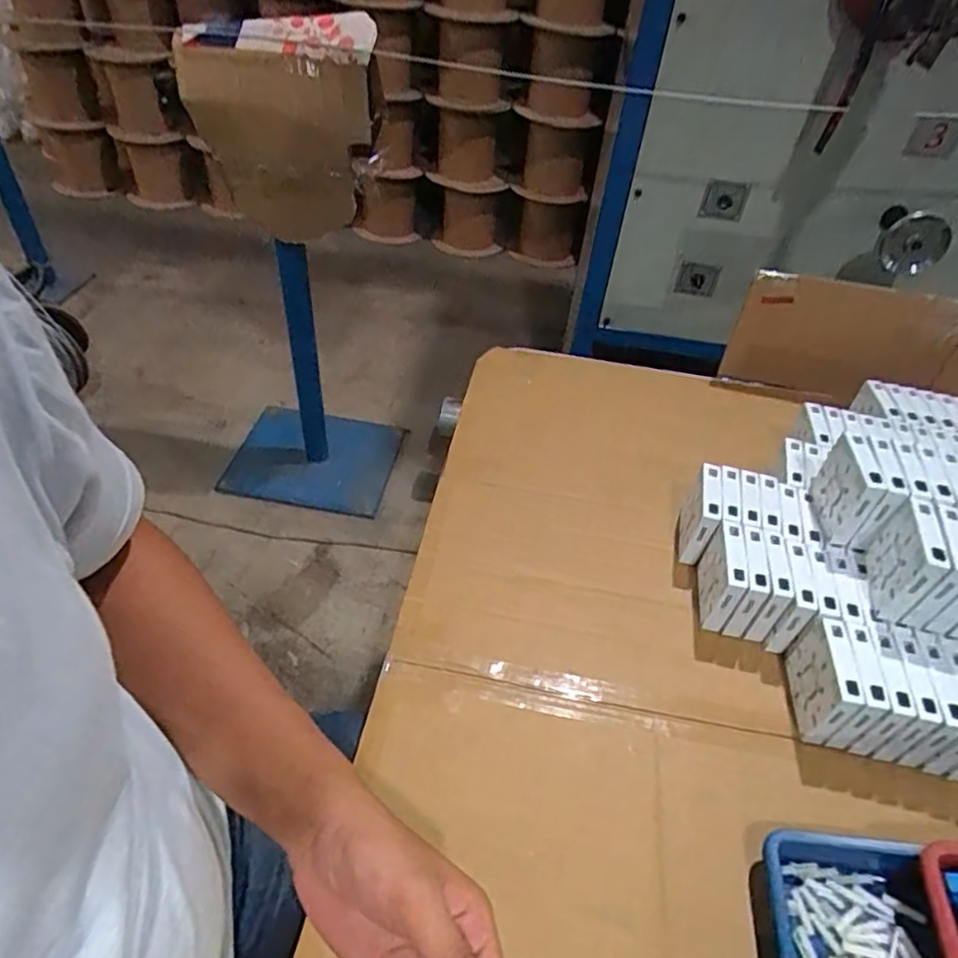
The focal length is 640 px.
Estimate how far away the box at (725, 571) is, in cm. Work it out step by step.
Edges: (724, 522), (720, 634)
True span ≈ 12.1 cm
Span in pixels = √((724 - 720)² + (634 - 522)²) = 112 px
Depth = focal length · true span / span in pixels = 640 · 12.1 / 112 = 69.1 cm
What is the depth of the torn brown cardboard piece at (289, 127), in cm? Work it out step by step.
Edges: (287, 16), (289, 242)
True span ≈ 41.5 cm
Span in pixels = √((289 - 287)² + (242 - 16)²) = 226 px
Depth = focal length · true span / span in pixels = 640 · 41.5 / 226 = 117.5 cm
